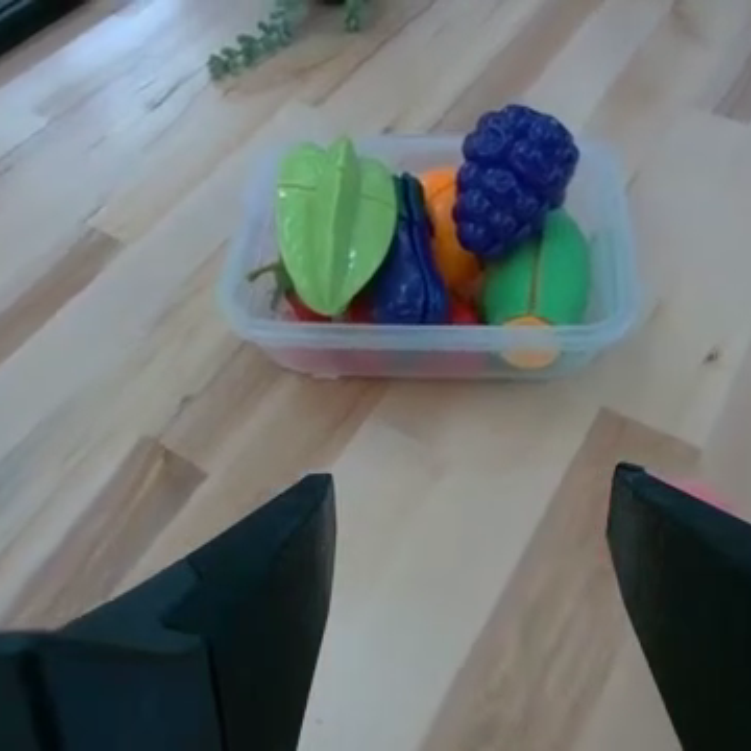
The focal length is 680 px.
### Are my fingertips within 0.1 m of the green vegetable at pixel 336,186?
No

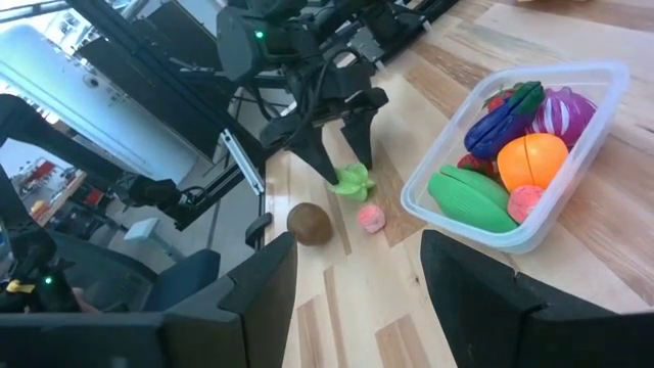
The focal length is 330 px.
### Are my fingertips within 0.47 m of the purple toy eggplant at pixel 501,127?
Yes

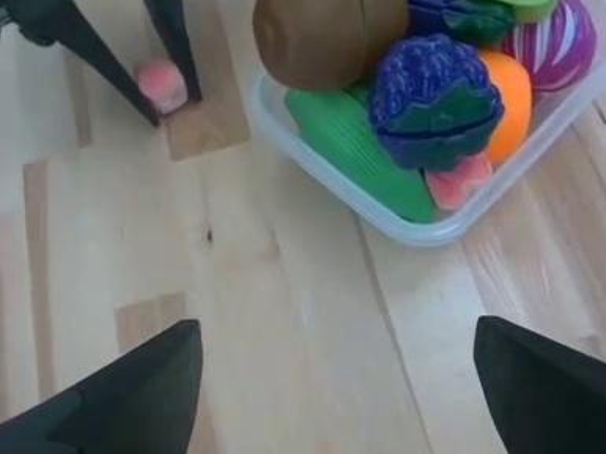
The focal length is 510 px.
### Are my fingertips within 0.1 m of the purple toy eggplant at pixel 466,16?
No

